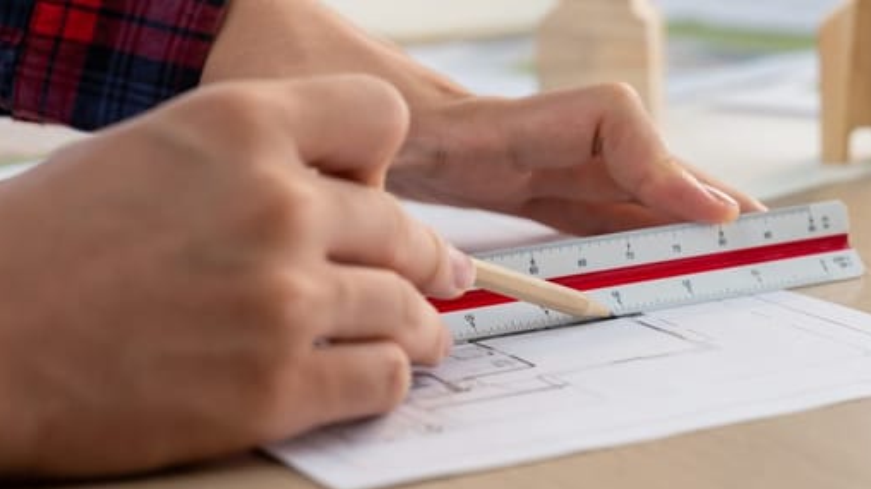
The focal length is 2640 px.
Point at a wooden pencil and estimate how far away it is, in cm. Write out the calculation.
Position in the image: (537, 290)
Endpoints: (475, 271), (611, 314)
Size in the image = sqrt((611 - 475)^2 + (314 - 271)^2) = 143 px
Real size: about 3.1 cm
Distance from the camera = focal length * real size / size in the image = 2640 * 3.1 / 143 = 57.2 cm
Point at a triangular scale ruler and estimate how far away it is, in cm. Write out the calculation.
Position in the image: (669, 266)
Endpoints: (432, 304), (847, 235)
Size in the image = sqrt((847 - 432)^2 + (304 - 235)^2) = 421 px
Real size: about 10.1 cm
Distance from the camera = focal length * real size / size in the image = 2640 * 10.1 / 421 = 63.3 cm
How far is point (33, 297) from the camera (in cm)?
49.9
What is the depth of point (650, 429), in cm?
52.8
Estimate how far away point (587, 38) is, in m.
0.836
